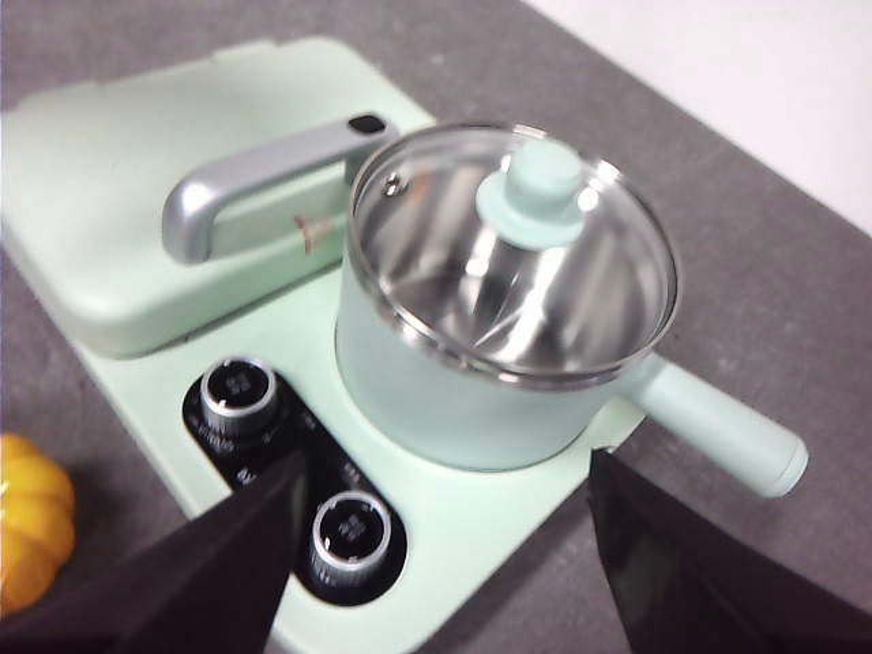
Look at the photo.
The way the wide mint-green griddle cover at pixel (135,177) must go, vertically in the frame, to land at the small steamer at pixel (477,397) is down.
The gripper lines up with the small steamer at pixel (477,397) by moving to the right.
In the image, the sideways direction away from the wide mint-green griddle cover at pixel (135,177) for the gripper is right.
